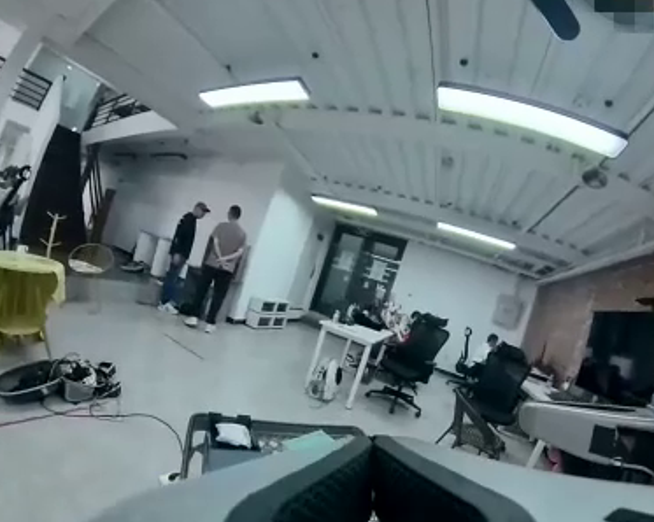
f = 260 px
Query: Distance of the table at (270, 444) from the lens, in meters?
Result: ~0.697 meters
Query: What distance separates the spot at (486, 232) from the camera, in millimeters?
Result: ~3745 millimeters
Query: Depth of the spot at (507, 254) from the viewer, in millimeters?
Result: ~4227 millimeters
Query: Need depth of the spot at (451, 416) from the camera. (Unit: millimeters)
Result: ~2718 millimeters
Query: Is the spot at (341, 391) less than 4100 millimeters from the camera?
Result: Yes
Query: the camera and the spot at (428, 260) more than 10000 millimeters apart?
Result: No
